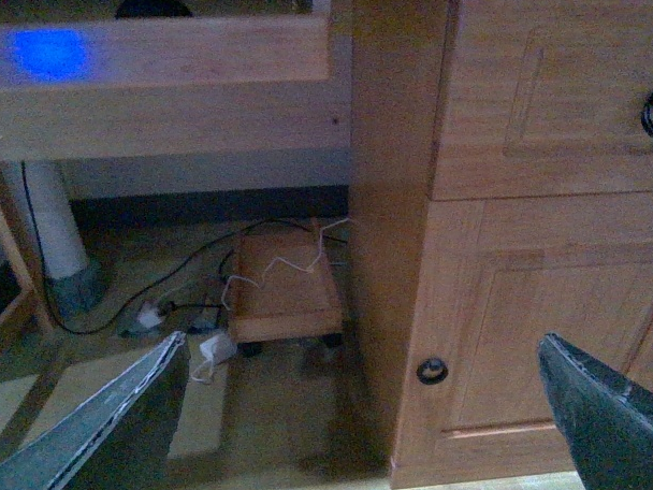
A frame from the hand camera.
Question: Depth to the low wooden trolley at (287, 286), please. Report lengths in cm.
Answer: Approx. 113 cm

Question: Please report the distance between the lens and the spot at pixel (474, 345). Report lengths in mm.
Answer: Approx. 546 mm

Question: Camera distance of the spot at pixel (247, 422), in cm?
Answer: Approx. 89 cm

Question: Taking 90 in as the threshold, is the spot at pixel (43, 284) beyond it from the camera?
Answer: No

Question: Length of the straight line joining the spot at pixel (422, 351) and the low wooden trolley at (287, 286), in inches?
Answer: Approx. 25 in

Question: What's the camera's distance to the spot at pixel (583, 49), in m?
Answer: Approx. 0.37 m

